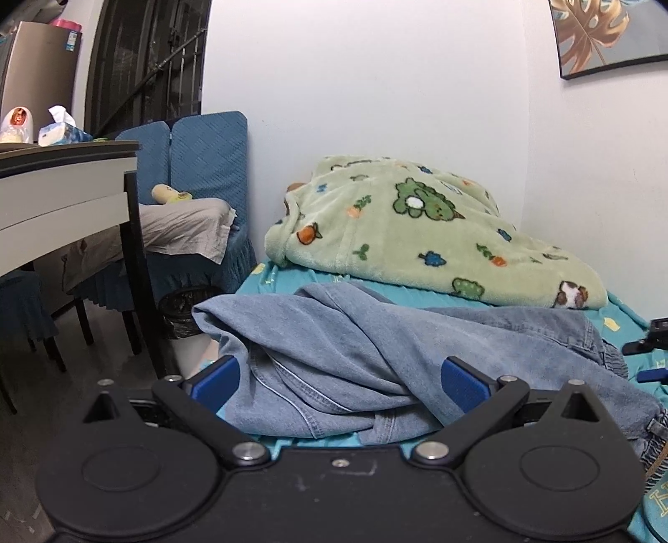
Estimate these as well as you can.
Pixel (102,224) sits 20 in from the camera.
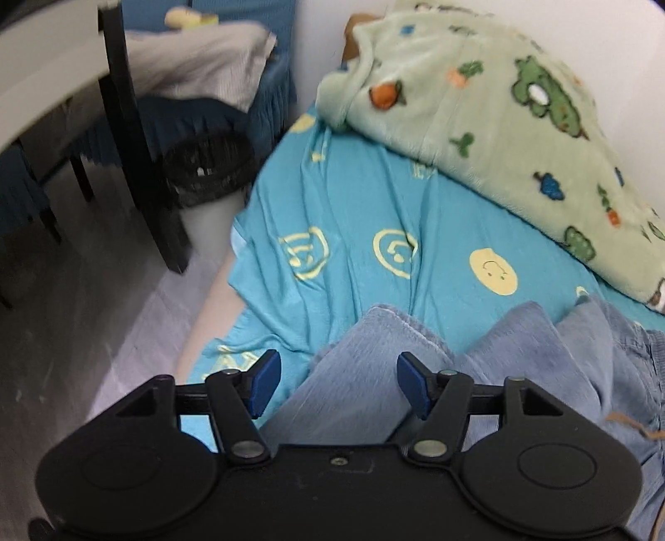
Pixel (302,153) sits 17 in from the camera.
